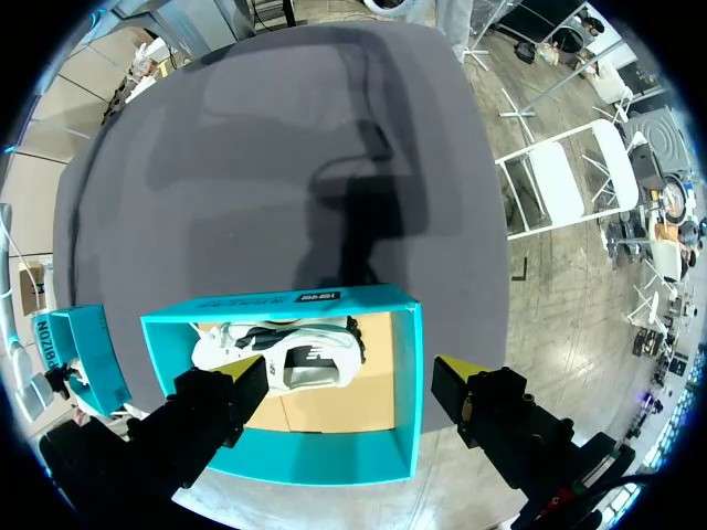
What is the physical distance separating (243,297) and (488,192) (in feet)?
1.513

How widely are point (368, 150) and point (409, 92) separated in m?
0.167

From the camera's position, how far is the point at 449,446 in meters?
1.232

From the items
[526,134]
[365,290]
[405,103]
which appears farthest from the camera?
[526,134]

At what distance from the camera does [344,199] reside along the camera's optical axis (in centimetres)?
35.8

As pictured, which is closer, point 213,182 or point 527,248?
point 213,182

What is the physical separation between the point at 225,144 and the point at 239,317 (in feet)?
1.088

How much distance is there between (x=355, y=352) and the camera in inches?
11.01

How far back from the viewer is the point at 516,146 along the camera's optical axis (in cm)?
112.4

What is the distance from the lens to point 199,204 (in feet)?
1.159

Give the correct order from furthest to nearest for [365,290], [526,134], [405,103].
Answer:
[526,134] > [405,103] > [365,290]

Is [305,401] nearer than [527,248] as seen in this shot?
Yes

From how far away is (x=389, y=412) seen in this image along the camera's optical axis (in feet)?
1.242

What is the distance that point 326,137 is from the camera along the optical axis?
0.350 m

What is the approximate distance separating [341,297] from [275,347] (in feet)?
0.348

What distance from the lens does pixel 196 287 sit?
0.363m

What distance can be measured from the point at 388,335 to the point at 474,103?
1.643 ft

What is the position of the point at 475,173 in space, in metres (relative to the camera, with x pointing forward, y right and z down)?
(0.358, 0.227, -0.176)

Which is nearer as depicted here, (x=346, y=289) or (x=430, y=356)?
(x=346, y=289)

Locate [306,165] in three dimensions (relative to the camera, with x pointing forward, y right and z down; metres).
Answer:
(0.353, -0.074, -0.173)

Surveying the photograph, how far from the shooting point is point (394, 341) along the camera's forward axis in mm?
352

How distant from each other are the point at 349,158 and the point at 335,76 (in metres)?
0.197

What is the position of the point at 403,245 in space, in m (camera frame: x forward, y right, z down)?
(0.364, 0.083, -0.039)
